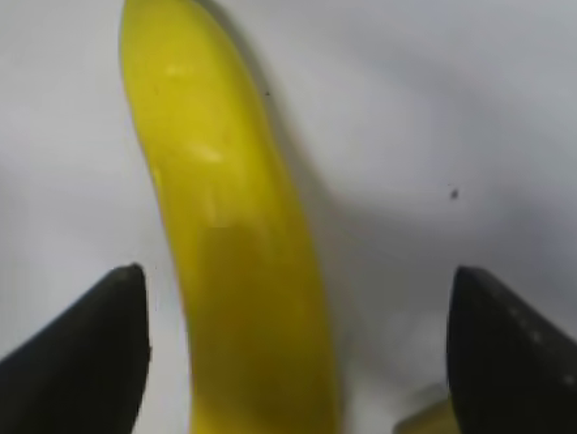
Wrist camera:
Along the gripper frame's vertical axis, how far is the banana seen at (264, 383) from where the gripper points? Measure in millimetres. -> Go 31 mm down.
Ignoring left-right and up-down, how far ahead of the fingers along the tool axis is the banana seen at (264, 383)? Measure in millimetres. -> That'd be 21 mm.
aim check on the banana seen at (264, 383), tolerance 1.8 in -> yes
